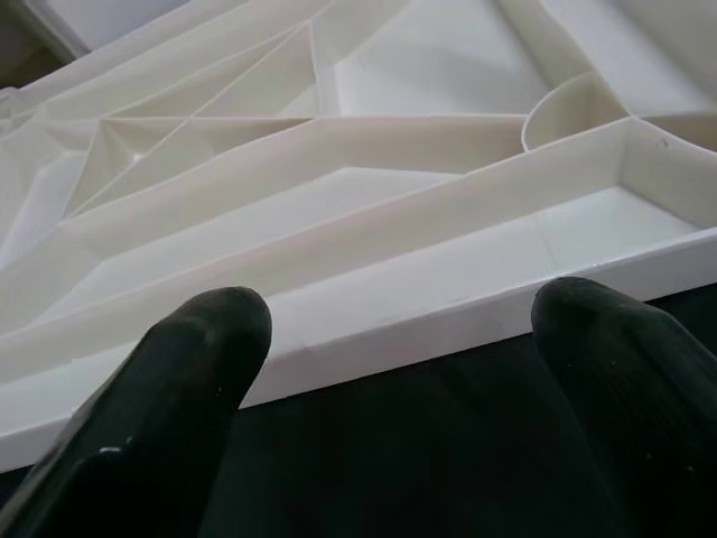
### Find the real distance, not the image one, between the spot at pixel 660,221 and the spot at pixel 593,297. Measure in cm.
6.9

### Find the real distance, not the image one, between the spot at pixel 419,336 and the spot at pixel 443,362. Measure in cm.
1.9

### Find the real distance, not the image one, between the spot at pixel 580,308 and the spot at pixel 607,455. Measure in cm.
2.5

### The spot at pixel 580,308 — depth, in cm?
8.2

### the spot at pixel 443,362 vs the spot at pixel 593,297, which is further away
spot at pixel 443,362

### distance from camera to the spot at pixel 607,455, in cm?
7.2

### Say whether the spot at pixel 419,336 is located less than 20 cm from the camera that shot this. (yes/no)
Yes

